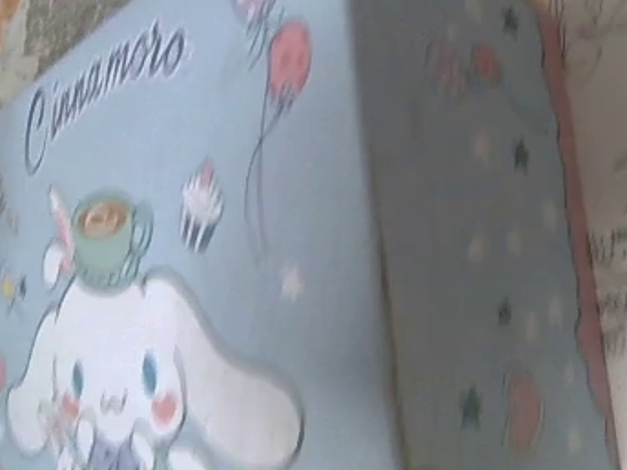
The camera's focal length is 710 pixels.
Tell me if the point at (261, 305) is nearer to the camera than 5 cm. no
What is the depth value of the point at (104, 306)? Roughly is fine. roughly 16 cm
How far apart are the point at (575, 97) and the point at (261, 305) in real space, point to point? Roughly is fine. roughly 9 cm
Can you tell how far the point at (434, 79) is from the camera? Roughly is fine. roughly 12 cm
Say how much deeper the point at (575, 97) sits than the point at (228, 84). Roughly is fine. roughly 3 cm
If you stretched a string from the point at (123, 30) straight to the point at (272, 86), how long would it be? Roughly is fine. roughly 6 cm
please estimate depth for the point at (272, 86)
Roughly is fine. roughly 12 cm
